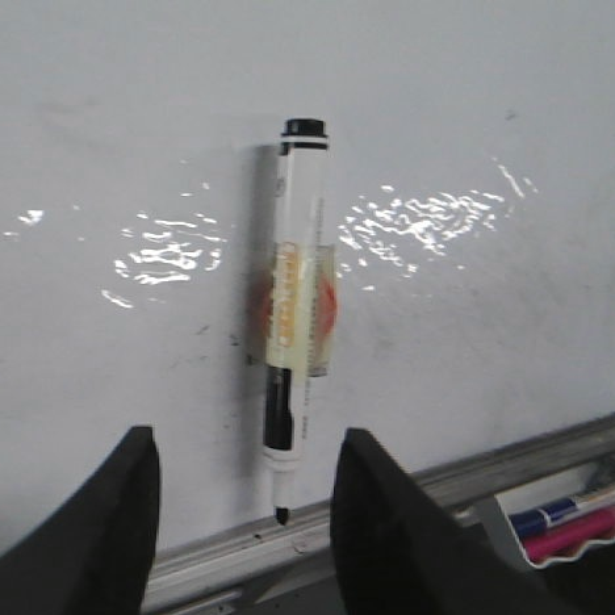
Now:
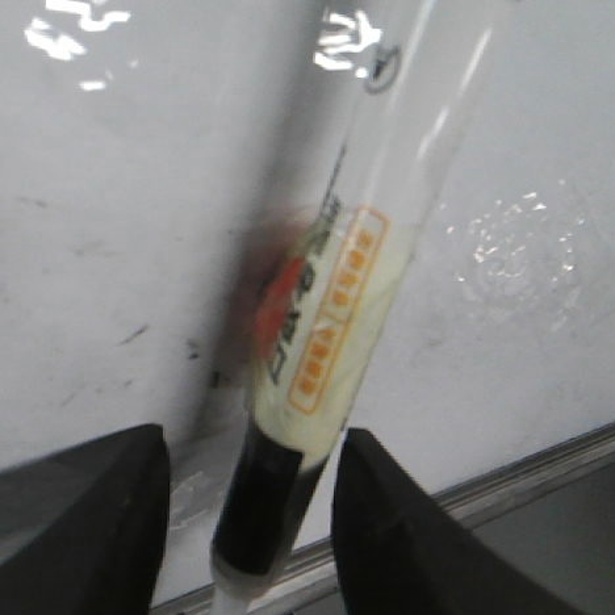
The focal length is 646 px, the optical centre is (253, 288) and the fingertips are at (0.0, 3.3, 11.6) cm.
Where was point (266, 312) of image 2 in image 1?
[263, 307]
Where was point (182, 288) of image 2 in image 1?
[222, 304]
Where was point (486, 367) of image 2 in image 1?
[435, 364]
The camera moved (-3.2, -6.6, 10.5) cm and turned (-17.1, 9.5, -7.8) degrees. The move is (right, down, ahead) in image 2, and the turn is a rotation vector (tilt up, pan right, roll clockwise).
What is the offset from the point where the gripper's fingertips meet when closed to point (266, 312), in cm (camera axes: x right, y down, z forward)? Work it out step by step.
Same point in image 1: (263, 307)
Lens distortion: small
Without the rotation = (263, 307) rotated by (17.1, -9.5, 7.8) degrees = (164, 103)
Shift in y = 103 - 312 = -209 px
Pixels from centre = 103 - 288 = -185 px
Depth = (focal length * move down - pixels from centre * move ahead) / shift = (646 * (-6.6) - (-185) * 10.5) / (-209) = (-4263.6 - (-1942.5)) / (-209) = -2321.1 / (-209) = 11.1 cm
Right of the camera = (x - centre x) * depth / focal length = (266 - 253) * 11.1 / 646 = 0.2 cm
Down from the camera = (y - centre y) * depth / focal length = (312 - 288) * 11.1 / 646 = 0.4 cm
From the fingertips = (right, down, depth) - fingertips = (0.2, 0.4, 11.1) - (0.0, 3.3, 11.6) = (0.2, -2.9, -0.5) cm
Between the fingers? no
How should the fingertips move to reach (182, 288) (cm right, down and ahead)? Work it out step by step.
Same point in image 1: (222, 304)
Lens distortion: small
Without the rotation = (222, 304) rotated by (17.1, -9.5, 7.8) degrees = (121, 92)
Shift in y = 92 - 288 = -196 px
Pixels from centre = 92 - 288 = -196 px
Depth = (focal length * move down - pixels from centre * move ahead) / shift = (646 * (-6.6) - (-196) * 10.5) / (-196) = (-4263.6 - (-2058)) / (-196) = -2205.6 / (-196) = 11.3 cm
Right of the camera = (x - centre x) * depth / focal length = (182 - 253) * 11.3 / 646 = -1.2 cm
Down from the camera = (y - centre y) * depth / focal length = (288 - 288) * 11.3 / 646 = 0.0 cm
From the fingertips = (right, down, depth) - fingertips = (-1.2, 0.0, 11.3) - (0.0, 3.3, 11.6) = (-1.2, -3.3, -0.3) cm
Between the fingers? no
